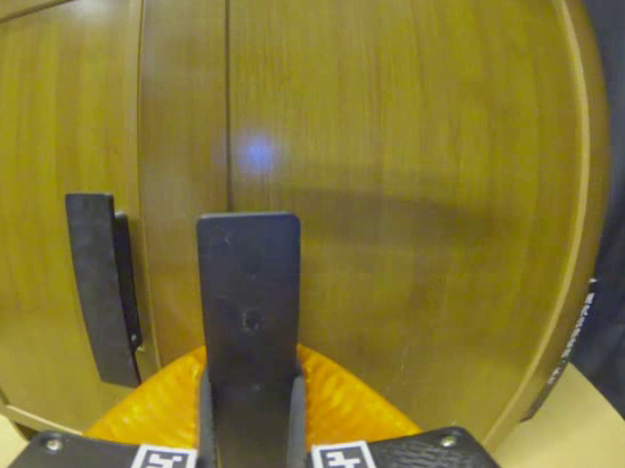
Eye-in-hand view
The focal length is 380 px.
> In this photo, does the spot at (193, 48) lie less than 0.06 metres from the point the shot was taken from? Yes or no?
No
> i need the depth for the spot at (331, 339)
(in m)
0.154 metres
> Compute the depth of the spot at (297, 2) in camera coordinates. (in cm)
11.2 centimetres
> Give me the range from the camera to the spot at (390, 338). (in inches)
6.1 inches
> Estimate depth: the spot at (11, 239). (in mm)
135 millimetres
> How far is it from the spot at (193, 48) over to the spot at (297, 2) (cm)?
4.5 centimetres
